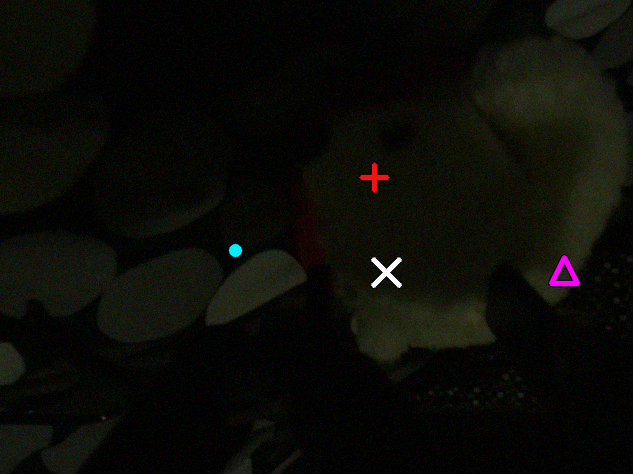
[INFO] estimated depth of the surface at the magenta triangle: 16.6 cm.
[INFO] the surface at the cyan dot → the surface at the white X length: 8.2 cm.
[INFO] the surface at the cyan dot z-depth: 22.0 cm.
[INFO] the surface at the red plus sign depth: 16.2 cm.
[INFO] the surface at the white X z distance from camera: 16.3 cm.
